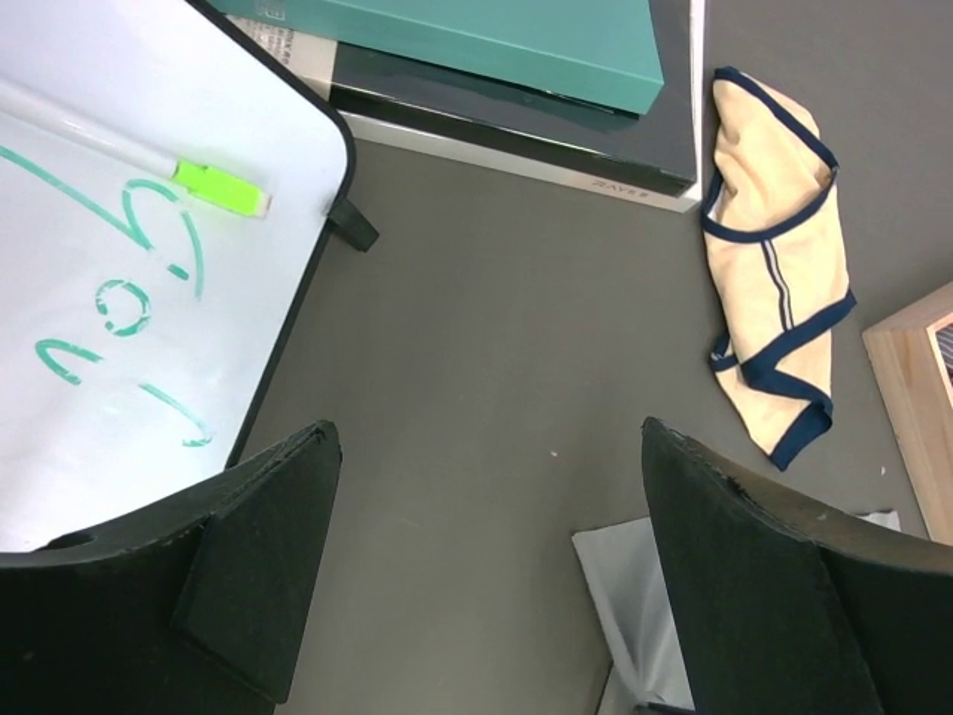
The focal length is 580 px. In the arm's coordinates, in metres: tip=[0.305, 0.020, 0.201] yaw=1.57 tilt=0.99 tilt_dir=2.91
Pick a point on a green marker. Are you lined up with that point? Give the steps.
Green marker: at (210, 185)
Where the gripper would land if lowered vertically: (381, 417)
Gap right in the picture ≈ -0.081 m
Gap up in the picture ≈ 0.096 m
Picture right, in the arm's axes = (cos(yaw), sin(yaw)) = (cos(1.57), sin(1.57)) = (0.001, 1.000)
Picture up, in the arm's axes = (-sin(yaw), cos(yaw)) = (-1.000, 0.001)
Move = gap right × picture right + gap up × picture up = -0.081 × (0.001, 1.000) + 0.096 × (-1.000, 0.001) = (-0.096, -0.081) m
Target = tip + move = (0.305, 0.020) + (-0.096, -0.081) = (0.209, -0.061) m
Distance to move = √((-0.096)² + (-0.081)²) = 0.126 m
Lined up (within 0.02 m)? 0.126 ≥ 0.02, so no
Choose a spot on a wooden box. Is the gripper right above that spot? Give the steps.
Wooden box: at (909, 346)
Where the gripper would land if lowered vertically: (381, 417)
Gap right in the picture ≈ 0.363 m
Gap up in the picture ≈ 0.048 m
Picture right, in the arm's axes = (cos(yaw), sin(yaw)) = (cos(1.57), sin(1.57)) = (0.001, 1.000)
Picture up, in the arm's axes = (-sin(yaw), cos(yaw)) = (-1.000, 0.001)
Move = gap right × picture right + gap up × picture up = 0.363 × (0.001, 1.000) + 0.048 × (-1.000, 0.001) = (-0.048, 0.363) m
Target = tip + move = (0.305, 0.020) + (-0.048, 0.363) = (0.257, 0.383) m
Distance to move = √((-0.048)² + 0.363²) = 0.366 m
Lined up (within 0.02 m)? 0.366 ≥ 0.02, so no
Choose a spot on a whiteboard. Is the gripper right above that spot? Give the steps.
Whiteboard: at (146, 297)
Where the gripper would land if lowered vertically: (381, 417)
Gap right in the picture ≈ -0.105 m
Gap up in the picture ≈ 0.051 m
Picture right, in the arm's axes = (cos(yaw), sin(yaw)) = (cos(1.57), sin(1.57)) = (0.001, 1.000)
Picture up, in the arm's axes = (-sin(yaw), cos(yaw)) = (-1.000, 0.001)
Move = gap right × picture right + gap up × picture up = -0.105 × (0.001, 1.000) + 0.051 × (-1.000, 0.001) = (-0.051, -0.105) m
Target = tip + move = (0.305, 0.020) + (-0.051, -0.105) = (0.254, -0.085) m
Distance to move = √((-0.051)² + (-0.105)²) = 0.117 m
Lined up (within 0.02 m)? 0.117 ≥ 0.02, so no
